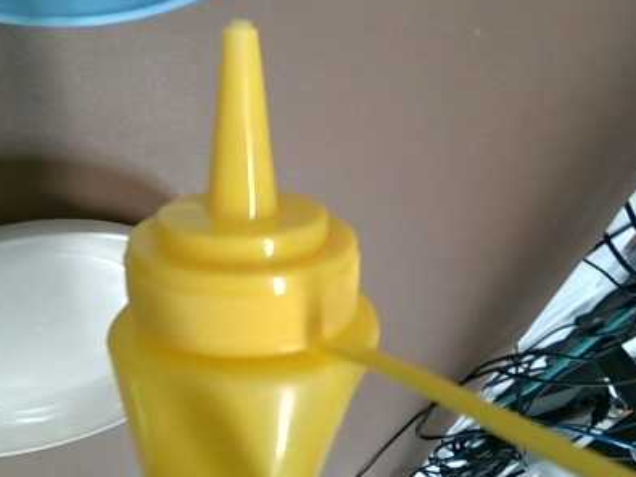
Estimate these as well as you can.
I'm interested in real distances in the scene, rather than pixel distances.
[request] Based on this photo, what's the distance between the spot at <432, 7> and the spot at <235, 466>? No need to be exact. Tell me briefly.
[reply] 245 mm
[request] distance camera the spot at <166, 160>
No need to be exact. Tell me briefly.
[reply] Around 283 mm.
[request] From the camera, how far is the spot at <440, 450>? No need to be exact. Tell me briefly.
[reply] About 976 mm.
